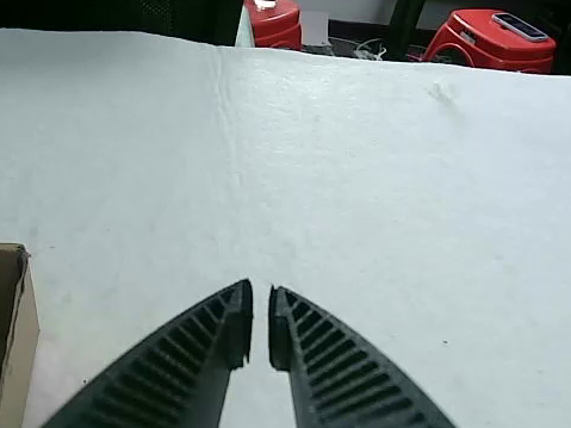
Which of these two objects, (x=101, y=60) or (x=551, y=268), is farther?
(x=101, y=60)

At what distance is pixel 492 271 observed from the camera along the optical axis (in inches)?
11.82

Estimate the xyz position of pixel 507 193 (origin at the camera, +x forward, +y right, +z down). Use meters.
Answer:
(0.358, 0.147, -0.013)

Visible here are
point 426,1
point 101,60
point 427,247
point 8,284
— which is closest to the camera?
point 8,284

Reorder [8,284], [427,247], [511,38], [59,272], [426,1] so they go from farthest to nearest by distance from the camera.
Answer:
[426,1] > [511,38] > [427,247] > [59,272] > [8,284]

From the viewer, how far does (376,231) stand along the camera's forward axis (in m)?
0.307

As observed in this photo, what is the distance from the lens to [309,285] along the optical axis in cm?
26.9

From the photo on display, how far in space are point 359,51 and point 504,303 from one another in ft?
5.880

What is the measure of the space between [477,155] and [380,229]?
12.4 cm

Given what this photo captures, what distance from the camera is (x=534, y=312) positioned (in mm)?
282

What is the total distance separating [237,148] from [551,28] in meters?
1.709

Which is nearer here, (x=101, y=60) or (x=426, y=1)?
(x=101, y=60)

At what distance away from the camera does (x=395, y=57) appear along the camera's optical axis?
6.278 feet

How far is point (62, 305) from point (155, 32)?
382mm

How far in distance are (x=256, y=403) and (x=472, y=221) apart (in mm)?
183

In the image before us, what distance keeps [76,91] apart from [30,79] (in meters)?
0.032

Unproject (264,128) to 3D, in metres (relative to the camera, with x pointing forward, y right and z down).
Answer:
(0.364, -0.015, -0.058)

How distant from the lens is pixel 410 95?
43.3cm

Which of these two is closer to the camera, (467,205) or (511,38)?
(467,205)

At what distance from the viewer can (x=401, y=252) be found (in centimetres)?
29.8

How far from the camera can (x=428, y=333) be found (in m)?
0.260

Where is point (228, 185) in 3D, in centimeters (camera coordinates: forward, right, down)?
(31.5, -3.4, -1.7)

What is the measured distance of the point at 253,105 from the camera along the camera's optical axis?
38.2 cm
